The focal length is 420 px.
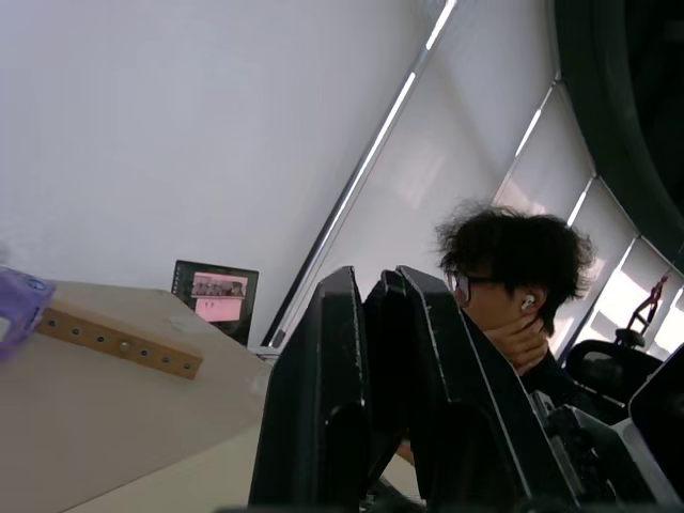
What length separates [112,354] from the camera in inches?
19.56

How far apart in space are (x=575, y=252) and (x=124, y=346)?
2.481 ft

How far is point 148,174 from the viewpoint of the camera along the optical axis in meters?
0.829

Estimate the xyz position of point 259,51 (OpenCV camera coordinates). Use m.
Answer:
(-0.176, -0.437, 0.915)

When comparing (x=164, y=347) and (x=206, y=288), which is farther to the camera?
(x=206, y=288)

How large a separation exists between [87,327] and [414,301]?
50.8 cm

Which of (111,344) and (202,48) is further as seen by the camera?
(202,48)

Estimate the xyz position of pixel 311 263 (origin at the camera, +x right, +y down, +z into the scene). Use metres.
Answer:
(-0.087, 0.029, 1.272)

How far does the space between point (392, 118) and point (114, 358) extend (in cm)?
104.1

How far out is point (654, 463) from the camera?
130 millimetres

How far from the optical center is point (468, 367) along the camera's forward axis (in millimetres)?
63

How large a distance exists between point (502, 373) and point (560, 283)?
31.21 inches

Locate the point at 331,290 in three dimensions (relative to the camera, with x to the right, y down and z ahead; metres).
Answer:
(-0.002, 0.007, 0.078)

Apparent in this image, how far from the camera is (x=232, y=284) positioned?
3.464 ft

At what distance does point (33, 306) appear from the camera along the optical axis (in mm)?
389

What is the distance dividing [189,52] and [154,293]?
1.528ft

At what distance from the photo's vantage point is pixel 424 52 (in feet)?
4.266

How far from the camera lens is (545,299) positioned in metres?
0.755

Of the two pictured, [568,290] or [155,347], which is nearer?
[155,347]

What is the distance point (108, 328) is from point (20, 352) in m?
0.086

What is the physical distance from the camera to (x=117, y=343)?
0.496 meters
